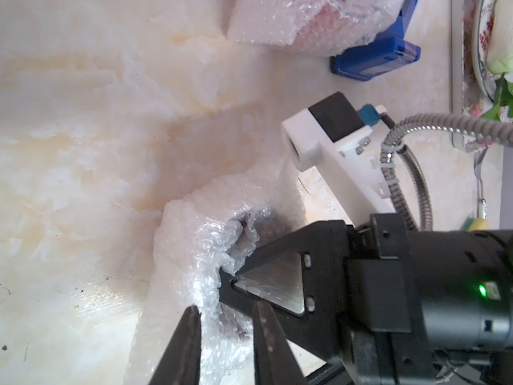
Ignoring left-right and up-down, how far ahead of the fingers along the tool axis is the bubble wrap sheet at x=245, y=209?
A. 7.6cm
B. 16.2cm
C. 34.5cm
A. 7.6cm
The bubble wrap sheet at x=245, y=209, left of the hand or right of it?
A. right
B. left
A. right
